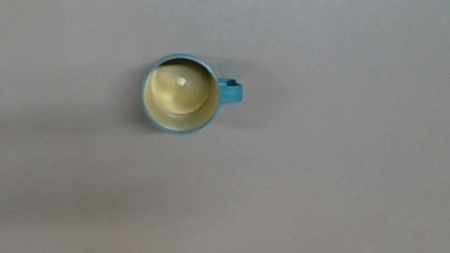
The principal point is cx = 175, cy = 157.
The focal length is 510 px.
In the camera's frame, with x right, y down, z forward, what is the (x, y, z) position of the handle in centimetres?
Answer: (6.1, -8.1, 57.9)
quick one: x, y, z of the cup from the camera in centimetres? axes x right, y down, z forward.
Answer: (0.8, -7.7, 60.7)
